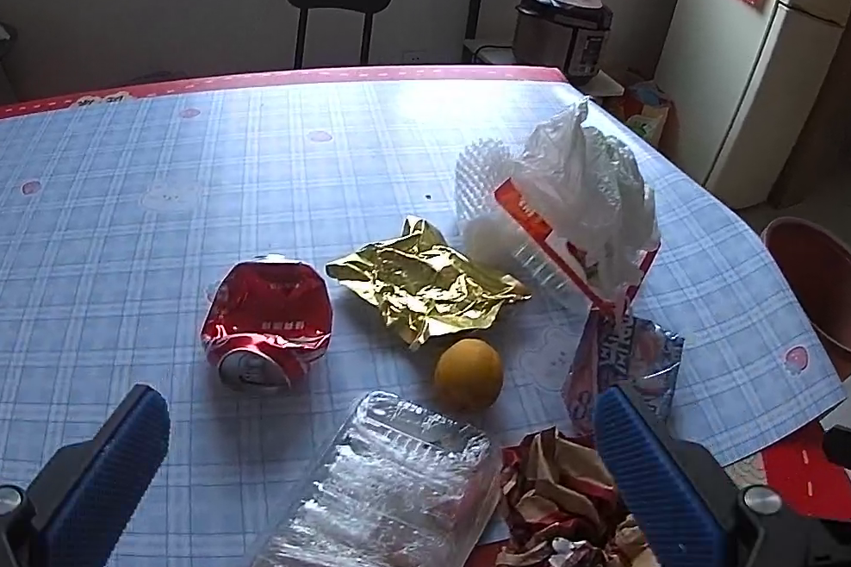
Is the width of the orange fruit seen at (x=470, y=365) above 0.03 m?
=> yep
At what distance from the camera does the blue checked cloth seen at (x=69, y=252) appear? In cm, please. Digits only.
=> 45.1
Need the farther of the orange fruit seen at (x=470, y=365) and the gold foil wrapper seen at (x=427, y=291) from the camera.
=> gold foil wrapper
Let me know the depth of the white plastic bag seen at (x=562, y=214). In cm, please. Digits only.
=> 35.6
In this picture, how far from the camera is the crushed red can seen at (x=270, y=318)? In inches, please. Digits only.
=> 15.1
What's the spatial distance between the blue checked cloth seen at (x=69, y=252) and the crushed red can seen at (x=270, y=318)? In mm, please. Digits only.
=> 235
